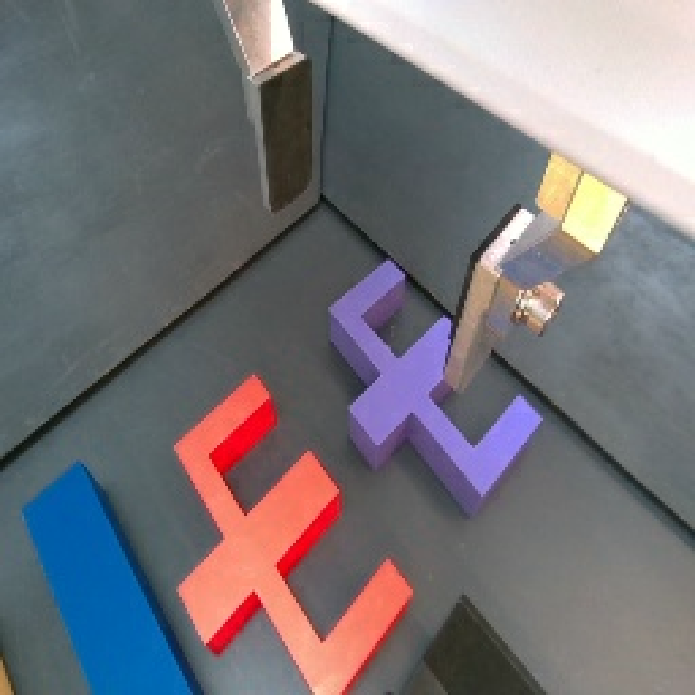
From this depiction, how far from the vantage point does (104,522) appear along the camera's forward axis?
0.253 m

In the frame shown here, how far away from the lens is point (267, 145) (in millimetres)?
165

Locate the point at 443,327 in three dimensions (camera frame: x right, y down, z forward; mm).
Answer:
(81, -14, 330)

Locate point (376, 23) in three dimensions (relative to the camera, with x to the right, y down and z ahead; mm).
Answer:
(6, -40, 68)

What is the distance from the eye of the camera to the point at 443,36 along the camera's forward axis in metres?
0.066

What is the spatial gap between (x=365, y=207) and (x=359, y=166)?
1.23 inches

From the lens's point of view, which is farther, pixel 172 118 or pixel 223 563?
pixel 172 118

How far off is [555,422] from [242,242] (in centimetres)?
28.9

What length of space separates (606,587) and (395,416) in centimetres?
15.8

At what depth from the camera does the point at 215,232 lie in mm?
379

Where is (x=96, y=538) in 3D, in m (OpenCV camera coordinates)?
(-0.143, 0.083, 0.249)

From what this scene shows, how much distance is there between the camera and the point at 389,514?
0.294m

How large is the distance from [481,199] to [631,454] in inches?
7.15

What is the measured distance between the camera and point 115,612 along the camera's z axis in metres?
0.230

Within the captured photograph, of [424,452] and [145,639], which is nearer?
[145,639]

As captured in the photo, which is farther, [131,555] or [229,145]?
[229,145]

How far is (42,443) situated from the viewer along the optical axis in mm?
317

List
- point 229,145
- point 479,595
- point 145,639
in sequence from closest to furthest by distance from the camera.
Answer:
1. point 145,639
2. point 479,595
3. point 229,145

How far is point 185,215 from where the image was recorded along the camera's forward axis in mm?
365

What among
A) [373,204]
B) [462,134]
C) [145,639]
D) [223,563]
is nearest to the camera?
[145,639]

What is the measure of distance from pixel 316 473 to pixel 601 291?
226mm

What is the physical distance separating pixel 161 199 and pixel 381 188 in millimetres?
196

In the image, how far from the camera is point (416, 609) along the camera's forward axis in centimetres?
26.6
